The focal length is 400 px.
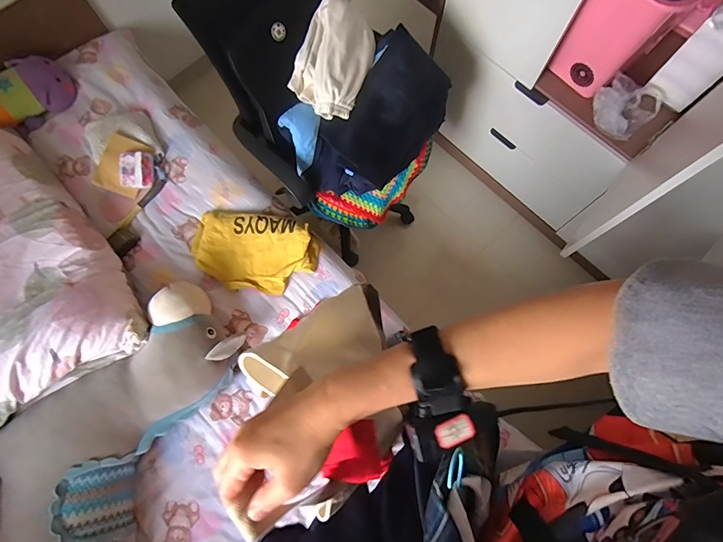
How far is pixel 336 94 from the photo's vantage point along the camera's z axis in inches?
43.42

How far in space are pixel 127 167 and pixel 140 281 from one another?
37.5 cm

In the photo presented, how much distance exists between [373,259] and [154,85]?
1.086 meters

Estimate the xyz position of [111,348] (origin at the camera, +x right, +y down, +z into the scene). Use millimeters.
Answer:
(-649, 201, 1044)

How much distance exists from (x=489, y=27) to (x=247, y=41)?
0.747 meters

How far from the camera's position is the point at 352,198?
4.118ft

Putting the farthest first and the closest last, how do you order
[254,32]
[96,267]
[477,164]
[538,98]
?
[477,164], [538,98], [96,267], [254,32]

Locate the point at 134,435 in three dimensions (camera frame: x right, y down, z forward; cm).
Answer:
(-59.2, 42.8, 104.7)

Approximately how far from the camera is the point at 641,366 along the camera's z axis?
24.6cm

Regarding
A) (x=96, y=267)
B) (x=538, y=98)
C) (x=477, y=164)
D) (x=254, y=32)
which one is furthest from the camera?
(x=477, y=164)

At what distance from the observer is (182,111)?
144.7cm

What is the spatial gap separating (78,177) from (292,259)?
0.803m

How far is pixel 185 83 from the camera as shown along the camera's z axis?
1743 millimetres

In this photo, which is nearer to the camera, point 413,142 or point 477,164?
point 413,142

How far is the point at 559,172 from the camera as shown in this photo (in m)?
1.491

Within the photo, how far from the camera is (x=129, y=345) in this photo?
3.550ft

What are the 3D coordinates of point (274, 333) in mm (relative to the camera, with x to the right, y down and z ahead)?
(-269, 192, 1239)

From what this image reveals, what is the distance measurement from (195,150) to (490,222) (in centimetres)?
122.2

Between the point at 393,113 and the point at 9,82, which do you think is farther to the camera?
the point at 9,82

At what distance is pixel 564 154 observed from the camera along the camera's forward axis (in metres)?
1.415

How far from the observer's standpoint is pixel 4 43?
1484mm

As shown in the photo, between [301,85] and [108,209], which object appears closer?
[301,85]

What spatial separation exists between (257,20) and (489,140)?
1005mm
